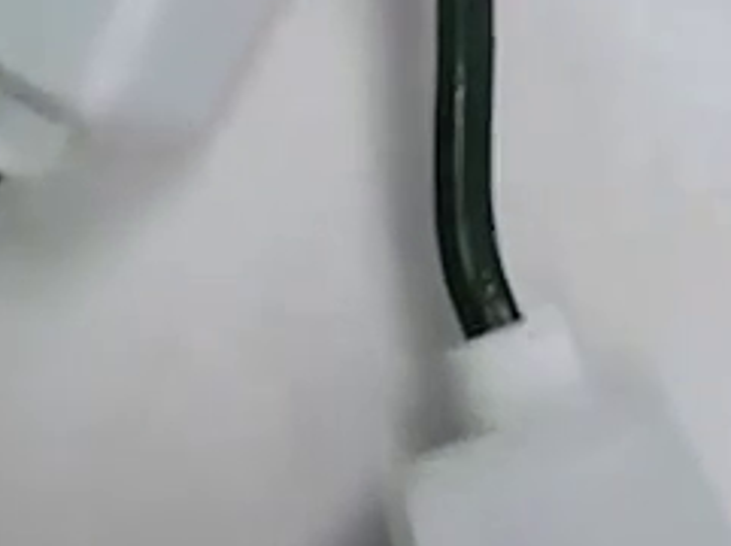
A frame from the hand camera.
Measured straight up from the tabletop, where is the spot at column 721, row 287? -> 0.000 m
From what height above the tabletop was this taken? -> 0.126 m
